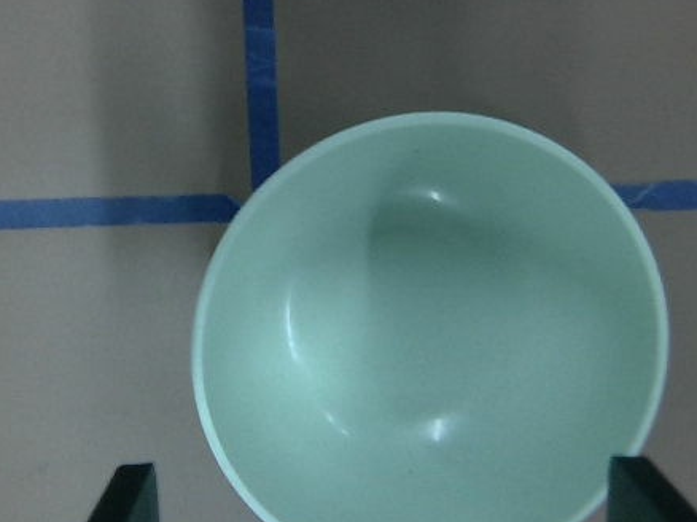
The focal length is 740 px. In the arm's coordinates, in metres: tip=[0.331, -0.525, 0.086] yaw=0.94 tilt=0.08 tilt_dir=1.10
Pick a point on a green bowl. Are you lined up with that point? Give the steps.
Green bowl: pixel (432, 327)
Going straight down, the gripper lands at: (338, 352)
Gap right in the image ≈ 0.033 m
Gap up in the image ≈ 0.007 m
Image right, in the arm's axes = (cos(yaw), sin(yaw)) = (cos(0.94), sin(0.94)) = (0.590, 0.808)
Image up, in the arm's axes = (-sin(yaw), cos(yaw)) = (-0.808, 0.590)
Move = gap right * image right + gap up * image up = 0.033 * (0.590, 0.808) + 0.007 * (-0.808, 0.590) = (0.014, 0.031) m
Target = tip + move = (0.331, -0.525) + (0.014, 0.031) = (0.345, -0.494) m
Distance to move = sqrt(0.014^2 + 0.031^2) = 0.034 m
Lined up (within 0.02 m)? 0.034 >= 0.02, so no
